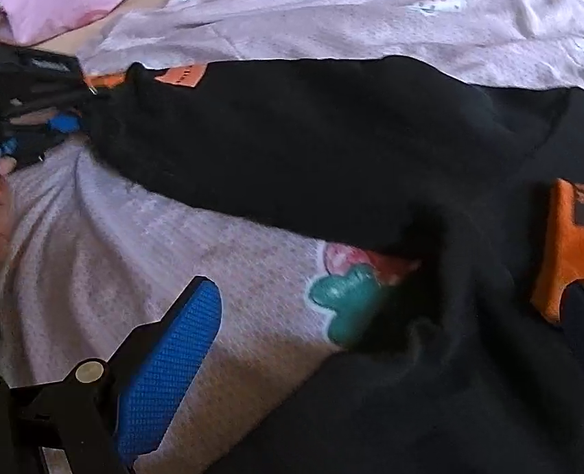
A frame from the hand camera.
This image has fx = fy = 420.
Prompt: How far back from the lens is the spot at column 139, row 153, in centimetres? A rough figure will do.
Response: 28

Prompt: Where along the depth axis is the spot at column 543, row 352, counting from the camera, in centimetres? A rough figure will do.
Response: 15

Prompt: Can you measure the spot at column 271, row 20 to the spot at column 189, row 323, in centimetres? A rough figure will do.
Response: 32

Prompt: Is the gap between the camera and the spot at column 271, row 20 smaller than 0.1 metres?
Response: no

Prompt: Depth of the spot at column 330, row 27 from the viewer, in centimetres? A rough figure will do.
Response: 32

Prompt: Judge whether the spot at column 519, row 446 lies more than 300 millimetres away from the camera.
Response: no

